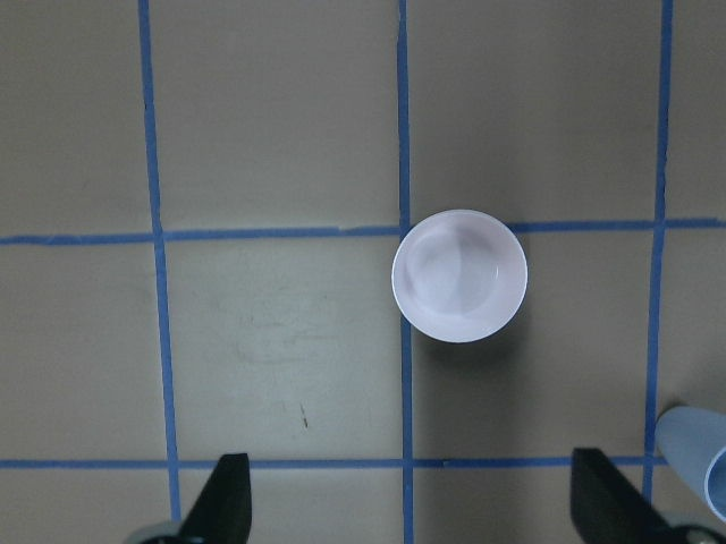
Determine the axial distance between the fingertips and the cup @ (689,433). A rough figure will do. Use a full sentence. Along the gripper's pointing direction, the cup @ (689,433) lies ahead of the fingertips by 11 inches.
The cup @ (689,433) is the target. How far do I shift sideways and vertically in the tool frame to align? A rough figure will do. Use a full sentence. The gripper should go 11 inches to the right and 5 inches down.
